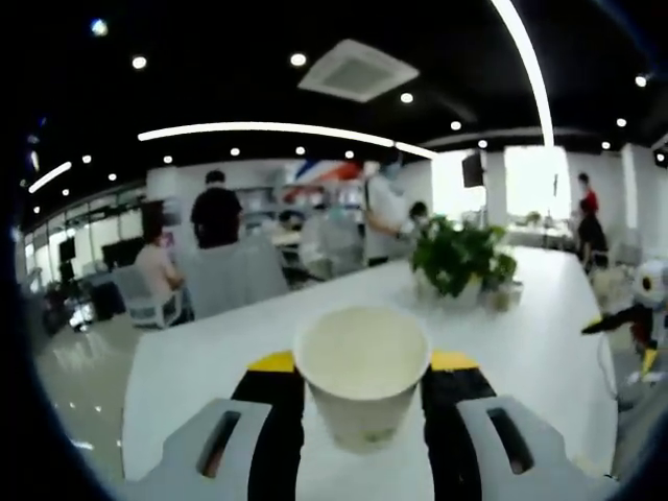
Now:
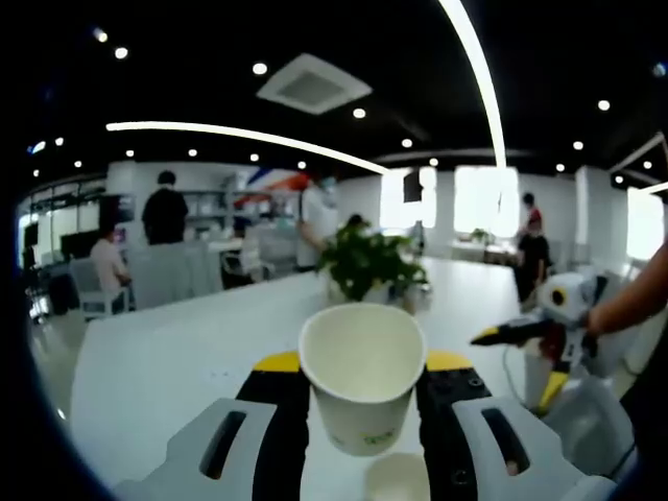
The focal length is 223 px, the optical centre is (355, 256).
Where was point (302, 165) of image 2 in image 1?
[349, 155]
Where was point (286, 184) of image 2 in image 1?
[336, 174]
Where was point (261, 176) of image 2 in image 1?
[309, 169]
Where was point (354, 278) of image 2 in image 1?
[454, 272]
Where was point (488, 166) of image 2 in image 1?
[536, 146]
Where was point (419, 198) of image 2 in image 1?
[480, 182]
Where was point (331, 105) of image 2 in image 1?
[378, 92]
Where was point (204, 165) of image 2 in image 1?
[248, 163]
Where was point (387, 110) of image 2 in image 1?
[434, 93]
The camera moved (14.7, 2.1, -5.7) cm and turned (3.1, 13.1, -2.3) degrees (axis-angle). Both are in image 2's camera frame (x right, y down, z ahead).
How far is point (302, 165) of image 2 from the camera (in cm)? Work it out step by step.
In image 1: (349, 155)
Lens distortion: too large to triangulate
Depth ~ 571.3 cm
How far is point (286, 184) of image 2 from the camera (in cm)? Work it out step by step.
In image 1: (336, 174)
Lens distortion: small
Corrected for the turn = (336, 174) rotated by (-3.1, -13.1, 2.3) degrees = (287, 182)
Disparity in y = 182 - 184 = -2 px, too small to triangulate
Depth ~ 558.9 cm
